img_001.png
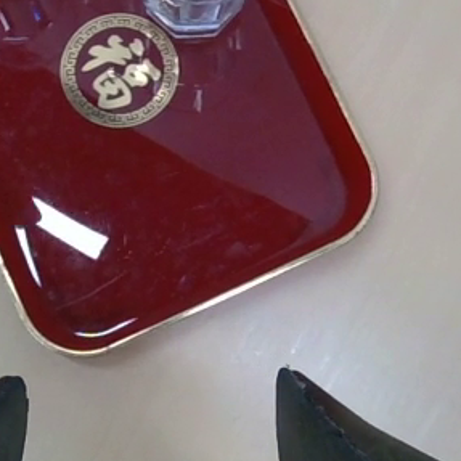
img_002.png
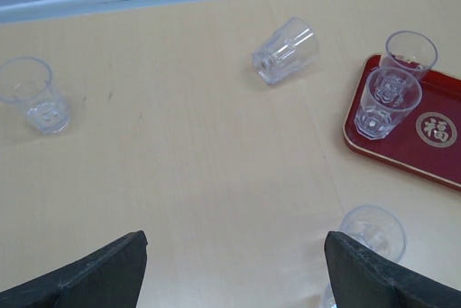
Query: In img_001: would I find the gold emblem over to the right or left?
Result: Left.
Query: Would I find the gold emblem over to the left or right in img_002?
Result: Right.
